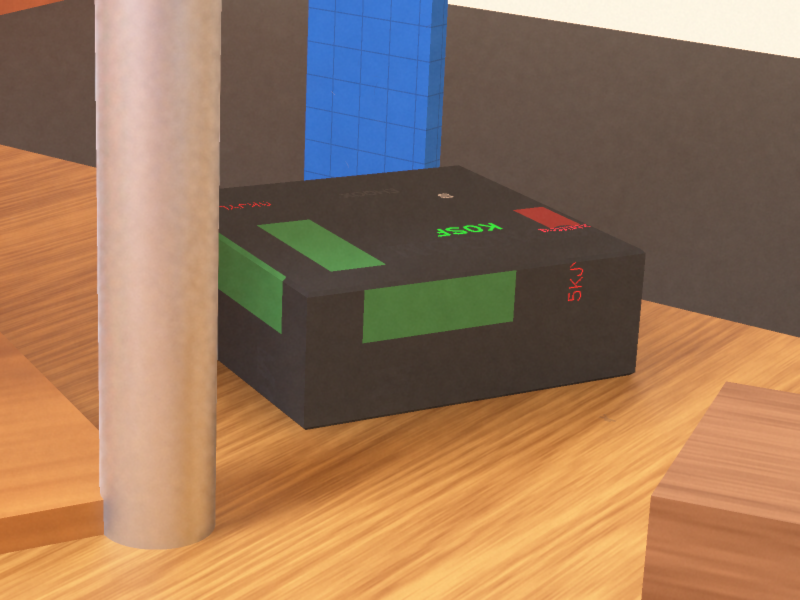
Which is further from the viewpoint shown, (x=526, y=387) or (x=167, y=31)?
(x=526, y=387)

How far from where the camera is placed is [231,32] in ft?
15.562

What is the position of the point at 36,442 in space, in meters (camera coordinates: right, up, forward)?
(-0.066, -0.026, 0.334)

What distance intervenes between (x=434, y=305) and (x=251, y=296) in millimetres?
38

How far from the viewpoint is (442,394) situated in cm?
37.4

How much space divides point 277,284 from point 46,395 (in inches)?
1.96

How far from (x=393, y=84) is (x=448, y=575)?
1.854 meters

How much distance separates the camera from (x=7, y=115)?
375.3cm

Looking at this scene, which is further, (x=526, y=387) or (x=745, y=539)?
(x=526, y=387)

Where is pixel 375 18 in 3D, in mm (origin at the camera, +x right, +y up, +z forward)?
(-28, 326, 2128)

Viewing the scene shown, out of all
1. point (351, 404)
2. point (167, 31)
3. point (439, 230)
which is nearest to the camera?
point (167, 31)

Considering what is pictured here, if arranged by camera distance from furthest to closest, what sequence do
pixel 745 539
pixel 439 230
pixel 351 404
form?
pixel 439 230 → pixel 351 404 → pixel 745 539

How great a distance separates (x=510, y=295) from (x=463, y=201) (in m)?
0.050

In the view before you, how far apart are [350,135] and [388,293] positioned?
6.037ft

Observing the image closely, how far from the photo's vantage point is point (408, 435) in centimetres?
36.1

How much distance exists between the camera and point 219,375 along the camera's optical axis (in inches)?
15.27

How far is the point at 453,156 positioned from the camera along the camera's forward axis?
3.583 metres

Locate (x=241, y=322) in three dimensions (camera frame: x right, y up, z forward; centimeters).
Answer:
(-3.3, -0.5, 38.1)

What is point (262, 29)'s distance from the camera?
4.803 metres

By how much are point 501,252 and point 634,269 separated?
0.097 feet

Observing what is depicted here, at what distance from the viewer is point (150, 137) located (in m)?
0.287

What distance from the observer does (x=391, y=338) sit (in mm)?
364
